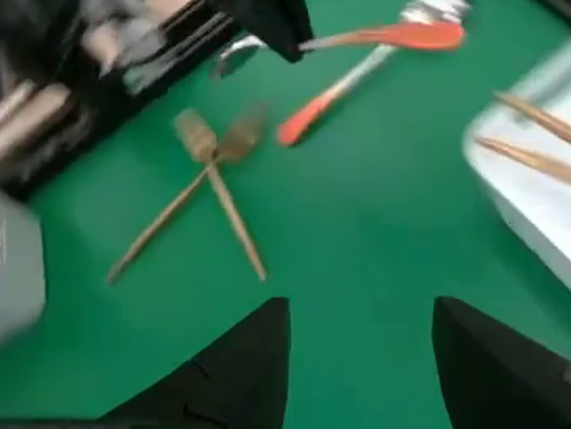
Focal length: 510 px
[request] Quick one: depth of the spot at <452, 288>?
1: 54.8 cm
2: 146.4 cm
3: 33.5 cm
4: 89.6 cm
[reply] 3
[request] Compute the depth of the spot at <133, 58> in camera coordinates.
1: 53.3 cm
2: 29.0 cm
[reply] 1
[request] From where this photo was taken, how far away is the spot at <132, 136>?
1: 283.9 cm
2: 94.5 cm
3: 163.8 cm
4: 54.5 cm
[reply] 4
